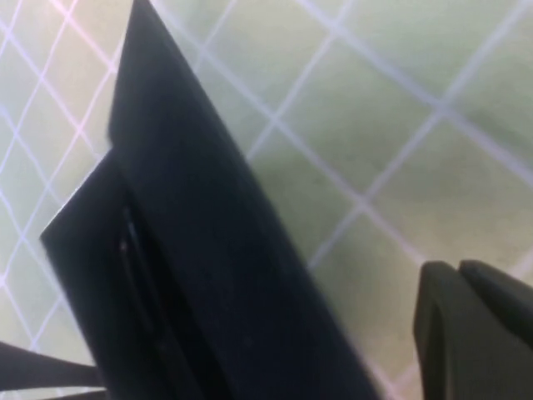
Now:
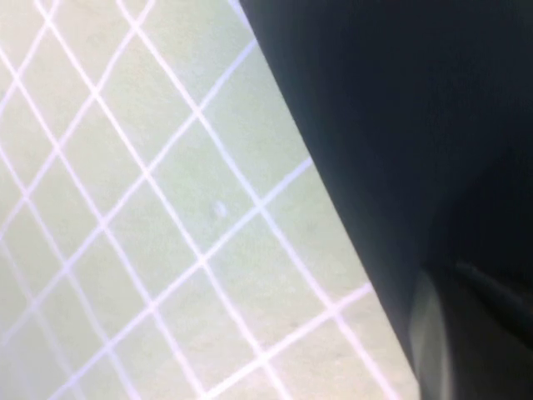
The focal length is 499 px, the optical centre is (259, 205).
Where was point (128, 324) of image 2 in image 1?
out of view
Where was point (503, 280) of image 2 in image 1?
on the gripper
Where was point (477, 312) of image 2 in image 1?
on the gripper
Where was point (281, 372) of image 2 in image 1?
out of view
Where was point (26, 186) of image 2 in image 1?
out of view
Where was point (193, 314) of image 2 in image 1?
out of view
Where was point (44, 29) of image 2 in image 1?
out of view
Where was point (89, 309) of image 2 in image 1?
out of view
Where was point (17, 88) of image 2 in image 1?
out of view
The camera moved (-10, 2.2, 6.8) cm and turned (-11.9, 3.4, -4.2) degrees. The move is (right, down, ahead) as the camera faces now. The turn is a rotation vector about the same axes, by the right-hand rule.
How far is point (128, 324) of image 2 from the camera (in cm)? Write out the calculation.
Same point in image 1: out of view, so can't triangulate
Depth by eye ≈ 24.1 cm
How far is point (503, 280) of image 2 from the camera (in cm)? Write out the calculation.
Same point in image 1: it moves with the camera, so can't triangulate
Depth by eye ≈ 10.7 cm
